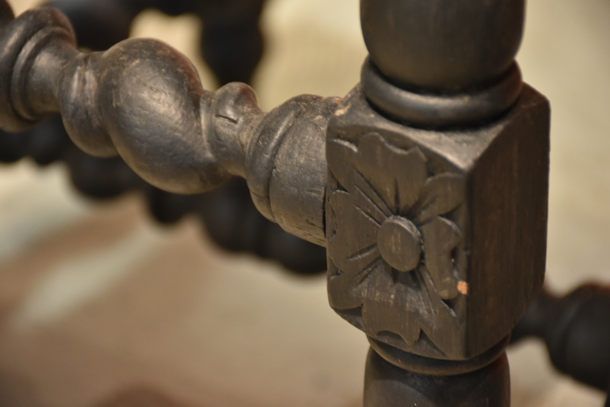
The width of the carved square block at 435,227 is 5 centimeters.
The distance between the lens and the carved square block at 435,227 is 26 centimeters.
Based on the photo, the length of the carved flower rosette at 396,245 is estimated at 5 centimeters.
